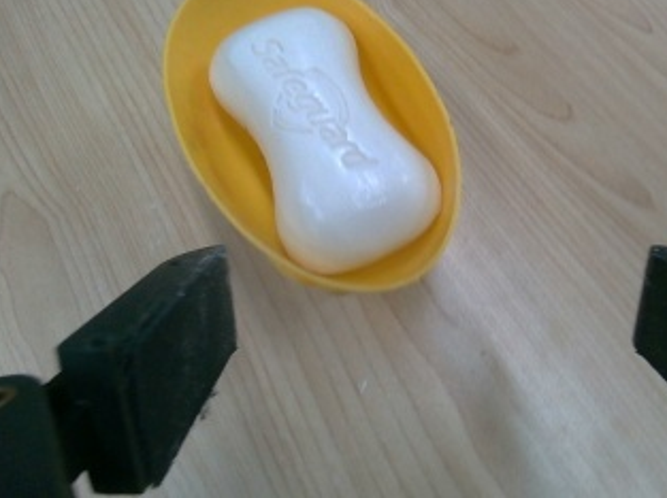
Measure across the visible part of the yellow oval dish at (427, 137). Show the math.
Actual size ~ 8.6 cm
Opposite edges: (180, 139), (454, 139)
Apparent size = 454 - 180 = 274 px
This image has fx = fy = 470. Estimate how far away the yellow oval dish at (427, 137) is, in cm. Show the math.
Distance = focal length * actual size / apparent size = 470 * 8.6 / 274 = 14.8 cm
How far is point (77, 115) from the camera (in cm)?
20.7
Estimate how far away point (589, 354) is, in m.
0.17
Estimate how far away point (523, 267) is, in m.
0.18
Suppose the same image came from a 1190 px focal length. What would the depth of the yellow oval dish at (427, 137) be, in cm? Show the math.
Distance = focal length * actual size / apparent size = 1190 * 8.6 / 274 = 37.4 cm
